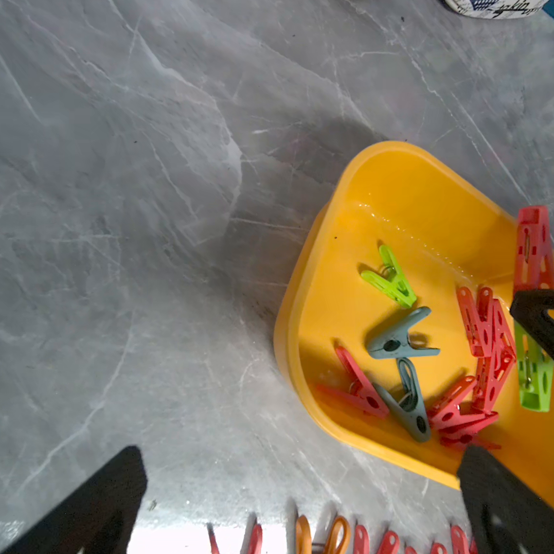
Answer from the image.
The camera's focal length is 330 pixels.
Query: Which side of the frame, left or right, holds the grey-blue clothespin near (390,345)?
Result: right
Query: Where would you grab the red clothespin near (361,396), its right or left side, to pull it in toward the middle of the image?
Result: left
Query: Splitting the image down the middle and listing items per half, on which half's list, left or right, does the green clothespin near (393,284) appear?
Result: right
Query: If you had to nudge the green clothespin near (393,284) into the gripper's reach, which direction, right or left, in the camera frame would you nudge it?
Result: left
